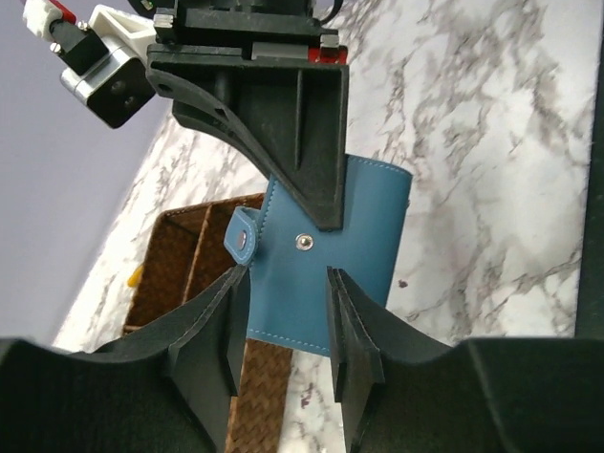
**Question:** I need the actual distance from the point at 502,38 to the point at 184,183, not the on-screen one.
**Answer:** Roughly 49.7 centimeters.

**Question:** Depth estimate for the point at 355,363, please.
**Answer:** Roughly 8.6 centimeters.

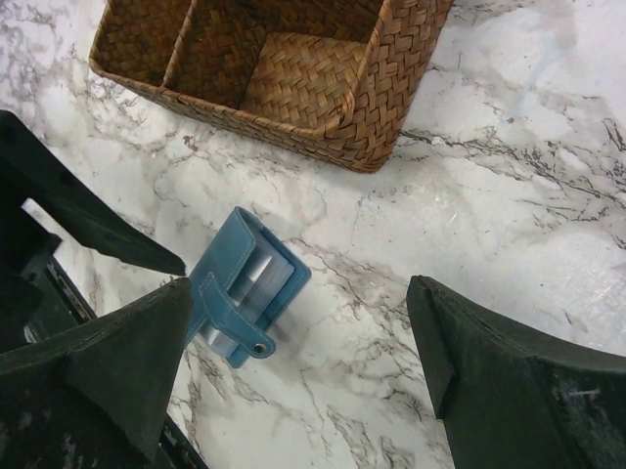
**Question:** I need the actual distance from the point at 446,18 to the point at 277,19, not the on-screen one.
**Answer:** Roughly 13.1 centimeters.

**Question:** Depth estimate for the point at 539,100, please.
**Answer:** Roughly 23.1 centimeters.

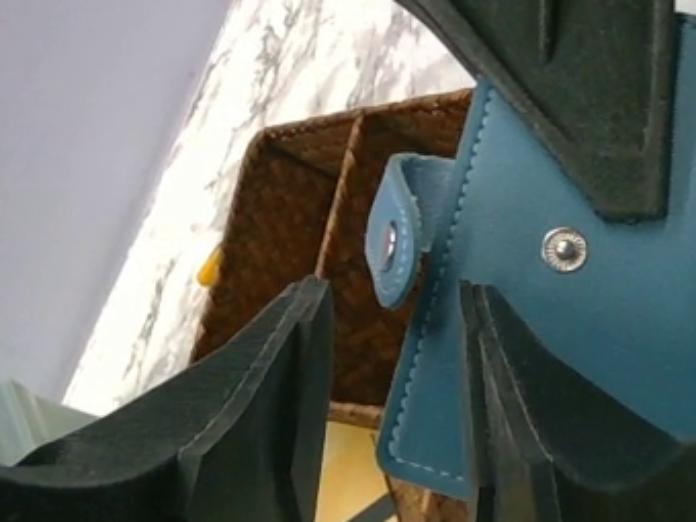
**Question:** I need the actual distance from the point at 189,500 to the point at 27,121, not the on-screen one.
**Answer:** Roughly 65.9 centimeters.

**Question:** Depth estimate for the point at 156,441, please.
**Answer:** Roughly 8.2 centimeters.

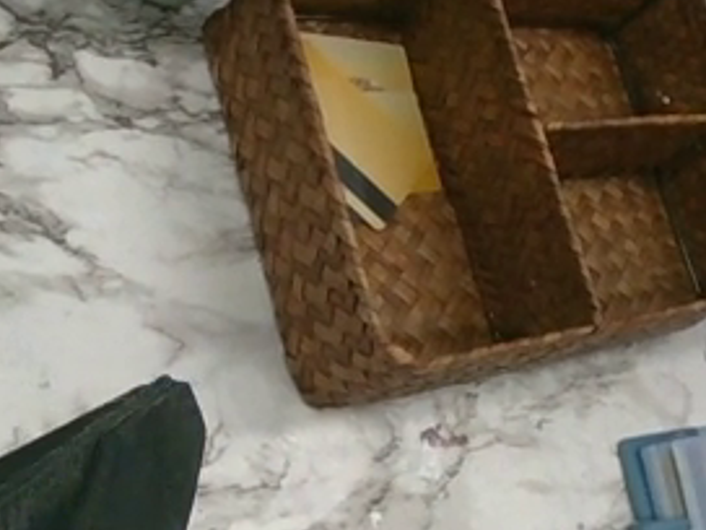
**Question:** I need the actual distance from the point at 29,461 to the point at 22,313, not the on-screen one.
**Answer:** Roughly 30.1 centimeters.

**Question:** Depth estimate for the point at 29,461, please.
**Answer:** Roughly 11.7 centimeters.

